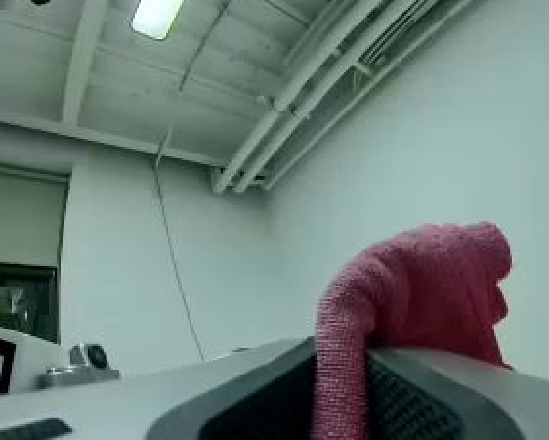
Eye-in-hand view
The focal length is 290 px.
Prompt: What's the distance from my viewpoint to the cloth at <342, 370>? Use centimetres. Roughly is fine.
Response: 9 cm.

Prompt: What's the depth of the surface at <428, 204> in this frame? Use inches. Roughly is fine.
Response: 56 in.

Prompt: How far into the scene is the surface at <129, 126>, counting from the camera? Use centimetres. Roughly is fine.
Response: 219 cm.

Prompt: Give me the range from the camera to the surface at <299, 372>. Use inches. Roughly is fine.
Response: 4 in.

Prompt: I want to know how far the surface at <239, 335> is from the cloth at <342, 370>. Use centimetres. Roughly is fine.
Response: 206 cm.

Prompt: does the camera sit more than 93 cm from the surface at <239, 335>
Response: Yes.

